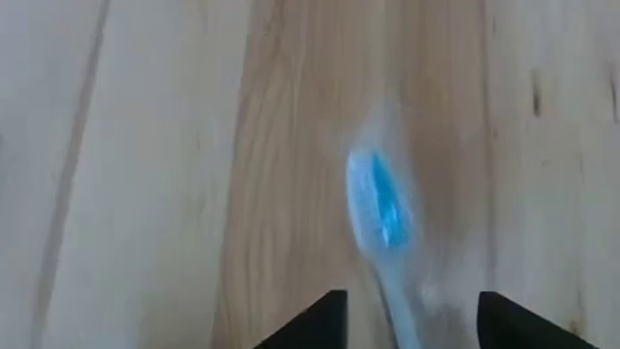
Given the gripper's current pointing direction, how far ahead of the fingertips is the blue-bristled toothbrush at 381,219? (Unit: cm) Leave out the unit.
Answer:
2.5
